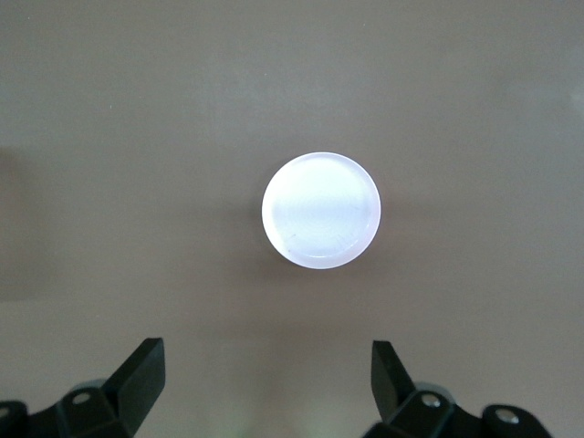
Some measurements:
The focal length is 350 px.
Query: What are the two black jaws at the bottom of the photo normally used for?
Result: Gripping and picking things up
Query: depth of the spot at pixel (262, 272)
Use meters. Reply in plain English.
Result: In this image, the depth of the spot at pixel (262, 272) is roughly 0.590 meters.
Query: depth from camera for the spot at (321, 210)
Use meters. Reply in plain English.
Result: The depth at the spot at (321, 210) is 0.566 meters.
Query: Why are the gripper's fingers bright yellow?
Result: They aren't yellow; they're black.
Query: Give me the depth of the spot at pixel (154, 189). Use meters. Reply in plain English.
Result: The spot at pixel (154, 189) lies at roughly 0.563 meters from the camera.
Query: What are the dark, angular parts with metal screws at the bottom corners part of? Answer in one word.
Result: Gripper
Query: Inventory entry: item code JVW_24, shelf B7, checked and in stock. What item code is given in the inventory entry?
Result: The item code is JVW_24.
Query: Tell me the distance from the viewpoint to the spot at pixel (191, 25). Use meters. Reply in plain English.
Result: Measured from the camera, the spot at pixel (191, 25) is 0.516 meters away.
